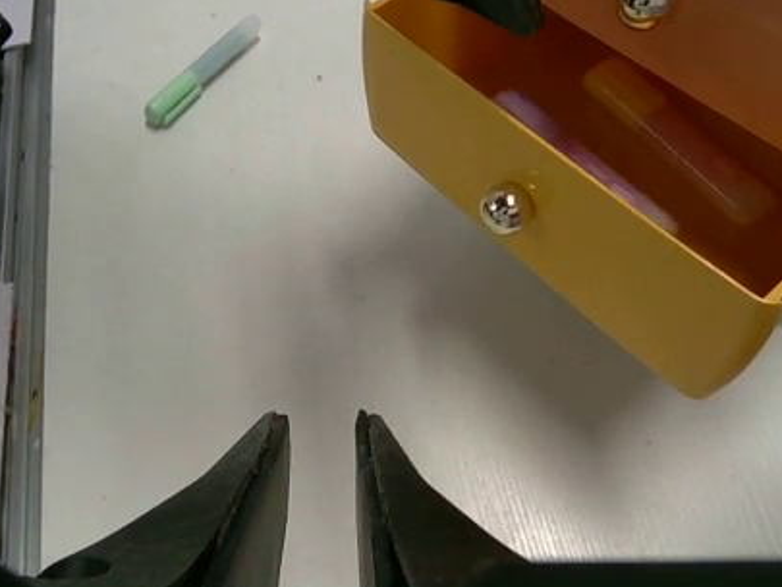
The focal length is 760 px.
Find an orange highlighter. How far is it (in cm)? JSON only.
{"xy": [613, 82], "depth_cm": 38.7}
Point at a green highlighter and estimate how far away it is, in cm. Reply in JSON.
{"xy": [184, 91], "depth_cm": 55.9}
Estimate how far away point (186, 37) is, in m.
0.608
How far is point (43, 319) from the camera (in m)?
0.492
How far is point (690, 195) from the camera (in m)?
0.365
